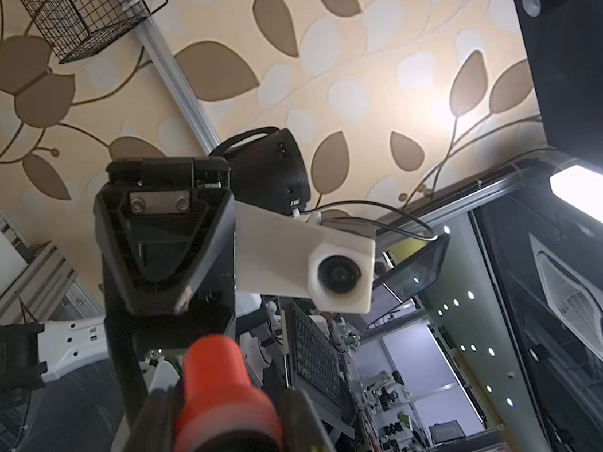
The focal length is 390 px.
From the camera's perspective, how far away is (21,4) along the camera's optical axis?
53.3 centimetres

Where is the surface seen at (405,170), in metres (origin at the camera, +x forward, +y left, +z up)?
(0.746, -0.181, 0.098)

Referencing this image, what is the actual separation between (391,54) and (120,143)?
0.50 m

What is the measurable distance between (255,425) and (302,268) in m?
0.14

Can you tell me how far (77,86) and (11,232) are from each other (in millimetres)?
298

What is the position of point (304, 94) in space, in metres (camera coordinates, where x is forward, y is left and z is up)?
(0.659, -0.001, 0.212)

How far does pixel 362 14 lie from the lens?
0.62m

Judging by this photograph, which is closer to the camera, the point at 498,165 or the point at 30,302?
the point at 30,302

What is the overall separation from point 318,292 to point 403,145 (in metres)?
0.57

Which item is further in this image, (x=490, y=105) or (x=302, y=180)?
(x=490, y=105)

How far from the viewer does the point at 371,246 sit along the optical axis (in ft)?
0.67

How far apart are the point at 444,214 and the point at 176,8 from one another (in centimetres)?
57.7

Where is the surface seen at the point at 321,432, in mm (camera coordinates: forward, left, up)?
(84, -3, -39)

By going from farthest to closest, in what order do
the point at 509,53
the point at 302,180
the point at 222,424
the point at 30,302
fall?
the point at 509,53 > the point at 30,302 > the point at 302,180 > the point at 222,424

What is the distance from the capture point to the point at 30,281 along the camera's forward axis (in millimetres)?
635

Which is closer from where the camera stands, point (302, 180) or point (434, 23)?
point (302, 180)

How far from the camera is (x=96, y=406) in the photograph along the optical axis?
0.69 meters

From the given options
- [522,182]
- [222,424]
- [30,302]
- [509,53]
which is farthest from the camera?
[522,182]

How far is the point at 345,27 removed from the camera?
621mm

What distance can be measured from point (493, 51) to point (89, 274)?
0.85 m

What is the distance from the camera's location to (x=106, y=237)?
159 millimetres

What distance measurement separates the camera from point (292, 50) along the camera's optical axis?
623 mm

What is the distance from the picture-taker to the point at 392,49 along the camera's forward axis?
648 millimetres
